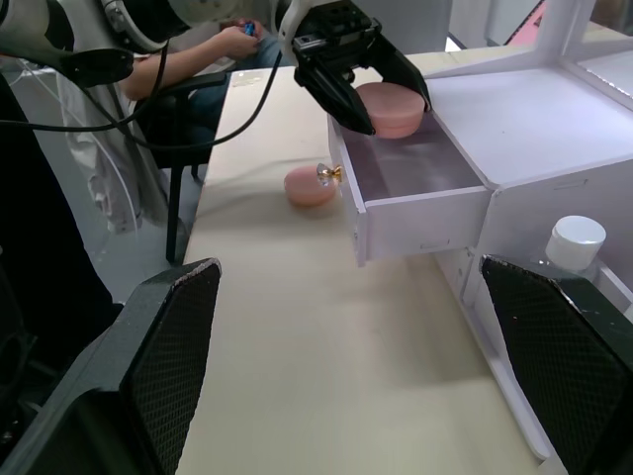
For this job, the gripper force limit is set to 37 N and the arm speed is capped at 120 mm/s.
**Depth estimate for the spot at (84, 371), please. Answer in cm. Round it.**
6 cm.

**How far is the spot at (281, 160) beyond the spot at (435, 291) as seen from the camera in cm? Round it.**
16 cm.

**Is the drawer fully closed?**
No, the drawer is open.

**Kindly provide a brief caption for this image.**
Robotic gripper holding a pink object over an open drawer

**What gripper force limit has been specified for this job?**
The specified gripper force limit is 37 N.

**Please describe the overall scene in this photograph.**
A robotic arm with a black gripper holds a rounded pink object above an open drawer in a white cabinet-like unit on a pale tabletop. A similar pink object lies on the table near the drawer, and a container with a white cap is visible at the right. In the foreground are the dark fingers of another gripper, and part of a seated person can be seen in the background.

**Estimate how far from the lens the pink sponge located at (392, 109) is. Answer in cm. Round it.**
29 cm.

